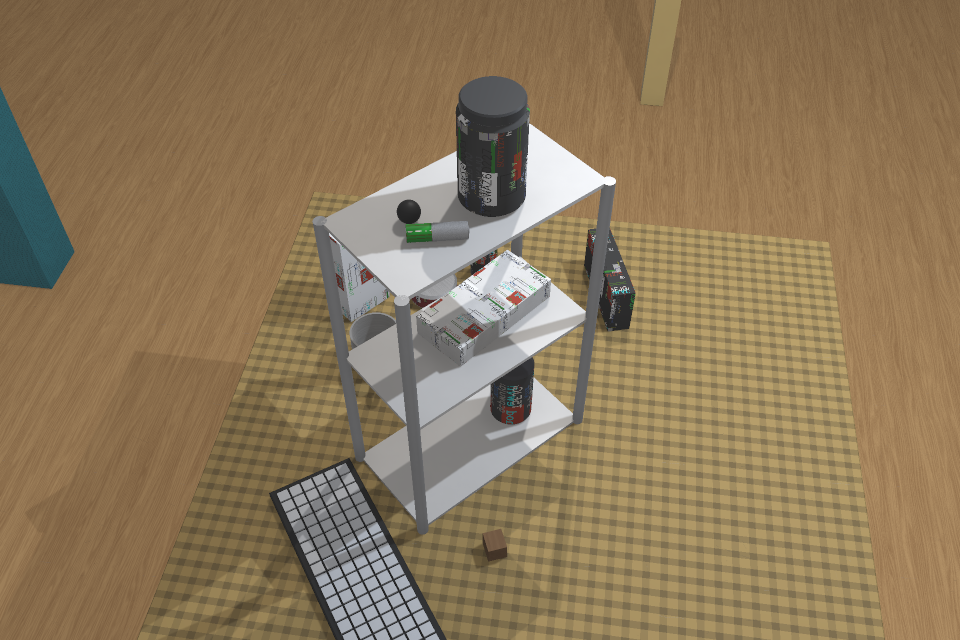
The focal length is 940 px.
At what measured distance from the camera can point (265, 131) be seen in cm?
318.2

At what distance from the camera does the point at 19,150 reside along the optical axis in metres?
2.471

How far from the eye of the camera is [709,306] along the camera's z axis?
5.485 feet

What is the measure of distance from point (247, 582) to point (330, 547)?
4.86 inches

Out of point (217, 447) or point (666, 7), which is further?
point (666, 7)

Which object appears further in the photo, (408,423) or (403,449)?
(403,449)

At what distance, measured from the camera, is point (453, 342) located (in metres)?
1.242

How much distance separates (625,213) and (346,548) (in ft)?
5.949

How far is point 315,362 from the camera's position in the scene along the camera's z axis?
158.9cm

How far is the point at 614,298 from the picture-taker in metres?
1.569

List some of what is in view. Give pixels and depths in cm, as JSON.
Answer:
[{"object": "block", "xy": [494, 545], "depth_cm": 133.2}, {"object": "box", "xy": [613, 285], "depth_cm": 157.8}]

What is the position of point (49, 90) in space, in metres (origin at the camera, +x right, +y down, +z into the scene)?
(-1.520, -0.810, 3.336)

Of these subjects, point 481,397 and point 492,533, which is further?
point 481,397

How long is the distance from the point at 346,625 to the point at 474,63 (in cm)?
256.4

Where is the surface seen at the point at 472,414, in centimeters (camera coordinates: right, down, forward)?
(-1.2, 15.1, 151.1)

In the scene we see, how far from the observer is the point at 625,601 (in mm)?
1309

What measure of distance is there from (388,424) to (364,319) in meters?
0.180

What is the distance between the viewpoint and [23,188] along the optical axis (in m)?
2.507
